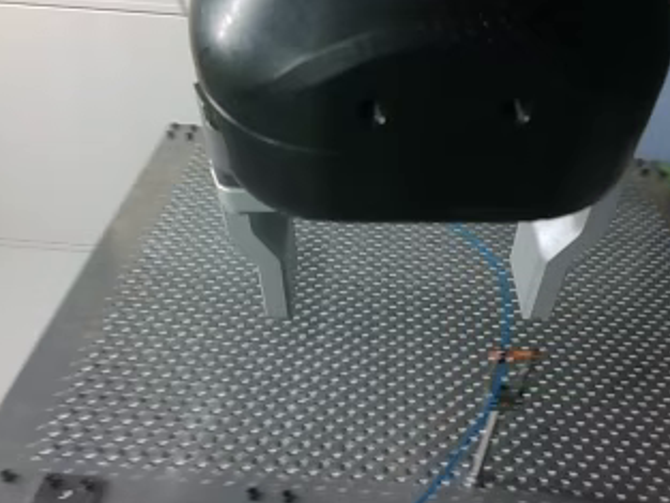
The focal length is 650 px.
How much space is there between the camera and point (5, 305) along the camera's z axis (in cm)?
172.2

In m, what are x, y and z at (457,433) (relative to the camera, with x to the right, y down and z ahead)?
(0.118, 0.177, 0.622)

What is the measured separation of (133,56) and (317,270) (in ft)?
3.114

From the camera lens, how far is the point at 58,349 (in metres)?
0.688

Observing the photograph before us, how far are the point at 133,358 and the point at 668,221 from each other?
2.481 ft

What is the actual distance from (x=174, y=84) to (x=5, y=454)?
44.12 inches

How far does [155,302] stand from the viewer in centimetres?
75.1

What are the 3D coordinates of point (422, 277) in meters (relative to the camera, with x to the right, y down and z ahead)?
(0.110, 0.032, 0.811)

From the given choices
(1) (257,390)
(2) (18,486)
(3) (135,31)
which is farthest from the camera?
(3) (135,31)

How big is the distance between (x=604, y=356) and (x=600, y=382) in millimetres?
42

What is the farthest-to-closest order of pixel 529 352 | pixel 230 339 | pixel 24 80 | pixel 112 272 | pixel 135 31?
pixel 24 80 → pixel 135 31 → pixel 112 272 → pixel 230 339 → pixel 529 352

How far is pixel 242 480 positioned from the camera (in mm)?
572

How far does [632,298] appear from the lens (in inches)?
31.24

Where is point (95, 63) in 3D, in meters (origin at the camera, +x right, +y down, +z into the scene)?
(-0.549, -0.432, 1.535)

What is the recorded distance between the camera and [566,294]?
0.793m

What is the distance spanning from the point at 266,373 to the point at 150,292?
7.41 inches

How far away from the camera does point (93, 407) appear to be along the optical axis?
63.1cm

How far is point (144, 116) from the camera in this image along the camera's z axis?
1.607m

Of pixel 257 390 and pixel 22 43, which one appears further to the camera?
pixel 22 43

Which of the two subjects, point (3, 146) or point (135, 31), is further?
point (3, 146)

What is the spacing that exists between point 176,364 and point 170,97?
103.7 centimetres

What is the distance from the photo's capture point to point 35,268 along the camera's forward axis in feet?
6.041

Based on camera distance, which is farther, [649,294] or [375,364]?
[649,294]
